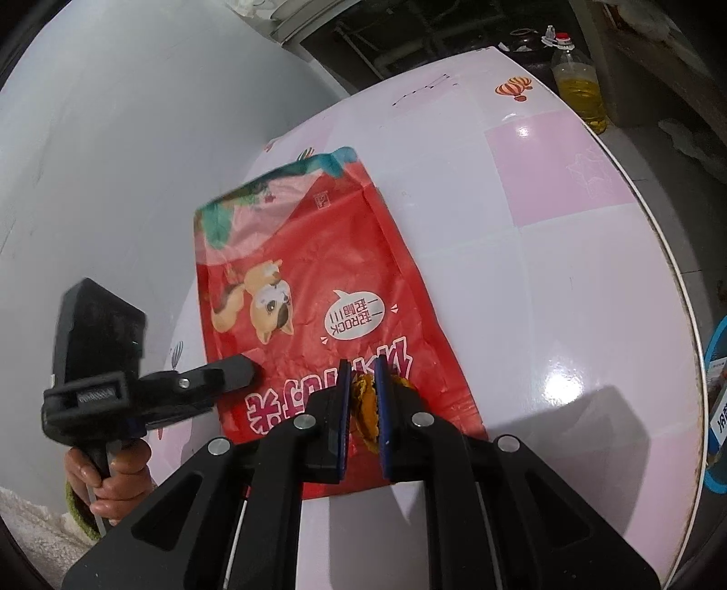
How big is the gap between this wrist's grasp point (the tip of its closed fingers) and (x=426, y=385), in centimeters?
3.4

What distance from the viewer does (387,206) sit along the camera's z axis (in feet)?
0.601

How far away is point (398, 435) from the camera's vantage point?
7.1cm

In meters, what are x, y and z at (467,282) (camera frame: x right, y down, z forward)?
(0.049, -0.008, 0.121)

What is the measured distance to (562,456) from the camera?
0.065m

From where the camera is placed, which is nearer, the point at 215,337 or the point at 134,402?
the point at 134,402

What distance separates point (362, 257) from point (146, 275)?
0.468 meters

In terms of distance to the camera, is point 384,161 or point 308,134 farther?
point 308,134

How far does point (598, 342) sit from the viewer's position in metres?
0.073

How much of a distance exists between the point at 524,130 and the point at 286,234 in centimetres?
17.0

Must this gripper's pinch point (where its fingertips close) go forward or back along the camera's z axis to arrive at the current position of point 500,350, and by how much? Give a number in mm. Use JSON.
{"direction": "back", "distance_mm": 31}

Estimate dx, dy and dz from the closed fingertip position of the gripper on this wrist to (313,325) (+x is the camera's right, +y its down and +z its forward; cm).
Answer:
(-2.5, -2.3, 0.8)

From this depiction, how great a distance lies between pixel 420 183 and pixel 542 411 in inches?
6.04

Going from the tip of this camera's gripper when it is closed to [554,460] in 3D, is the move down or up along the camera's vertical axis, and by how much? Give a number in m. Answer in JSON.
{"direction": "down", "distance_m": 0.019}

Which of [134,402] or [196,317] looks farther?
[196,317]

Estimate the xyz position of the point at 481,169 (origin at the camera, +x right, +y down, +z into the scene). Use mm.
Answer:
(73, -79, 145)

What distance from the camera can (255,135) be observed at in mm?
627

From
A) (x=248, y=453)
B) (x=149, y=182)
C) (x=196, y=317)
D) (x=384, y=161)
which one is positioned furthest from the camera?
(x=149, y=182)

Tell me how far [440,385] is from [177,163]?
0.640 m

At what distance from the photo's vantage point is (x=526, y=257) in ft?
0.351

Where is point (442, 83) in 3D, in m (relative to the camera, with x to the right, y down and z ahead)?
(0.090, -0.239, 0.230)

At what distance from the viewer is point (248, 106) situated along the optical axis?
0.606 meters

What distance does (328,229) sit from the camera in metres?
0.156

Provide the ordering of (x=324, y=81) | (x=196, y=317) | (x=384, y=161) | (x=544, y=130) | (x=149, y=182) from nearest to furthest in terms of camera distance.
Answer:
1. (x=544, y=130)
2. (x=384, y=161)
3. (x=196, y=317)
4. (x=149, y=182)
5. (x=324, y=81)

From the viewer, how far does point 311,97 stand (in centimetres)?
83.3

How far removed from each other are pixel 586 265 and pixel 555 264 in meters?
0.015
